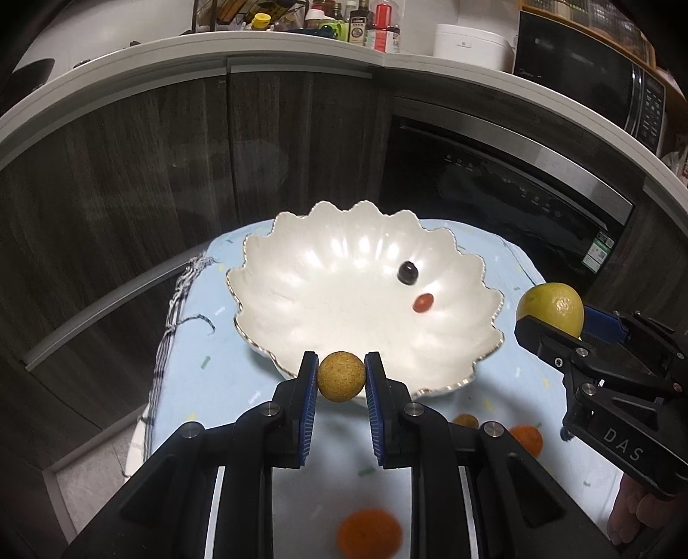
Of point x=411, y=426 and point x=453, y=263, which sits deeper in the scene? point x=453, y=263
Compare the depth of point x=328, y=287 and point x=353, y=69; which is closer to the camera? Going with point x=328, y=287.
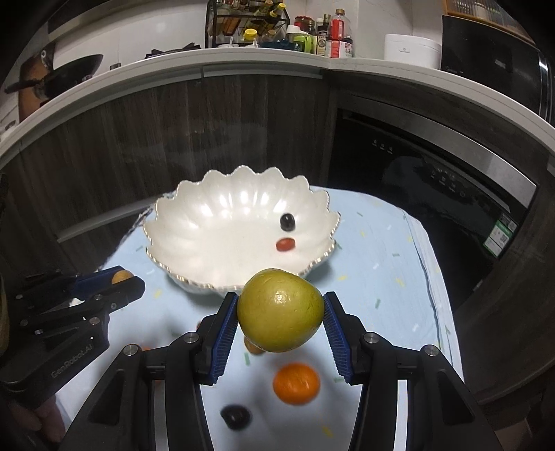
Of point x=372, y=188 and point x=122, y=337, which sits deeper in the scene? point x=372, y=188
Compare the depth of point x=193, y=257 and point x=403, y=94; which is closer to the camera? Going with point x=193, y=257.
